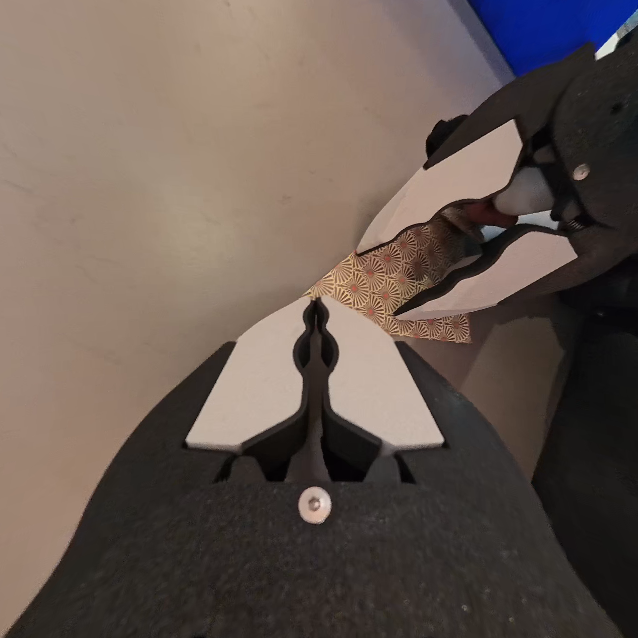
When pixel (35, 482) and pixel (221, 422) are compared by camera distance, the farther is pixel (35, 482).
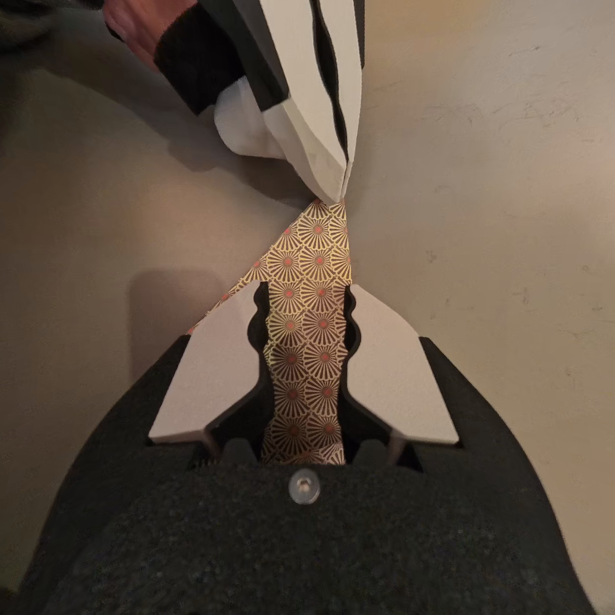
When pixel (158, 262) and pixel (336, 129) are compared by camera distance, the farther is pixel (158, 262).
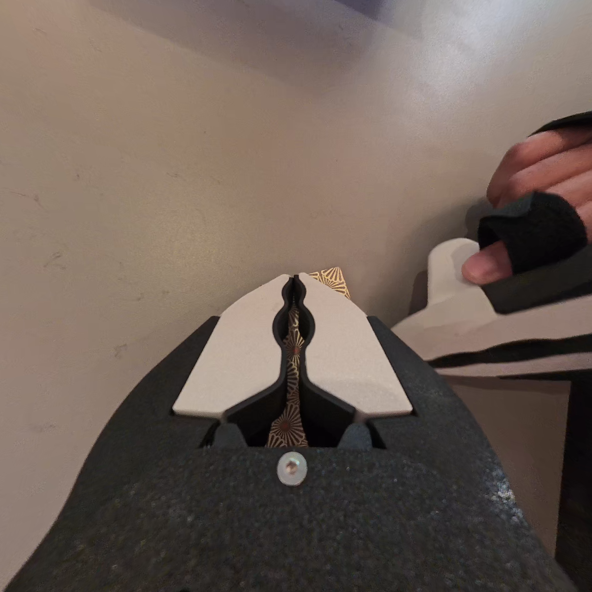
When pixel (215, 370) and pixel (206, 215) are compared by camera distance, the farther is pixel (206, 215).
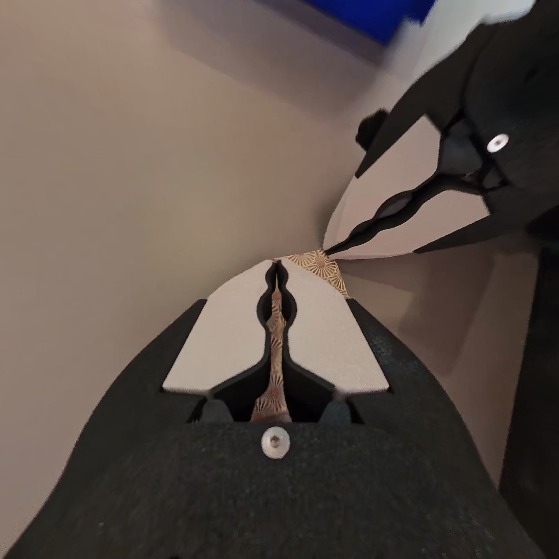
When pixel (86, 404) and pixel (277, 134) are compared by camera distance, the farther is pixel (277, 134).
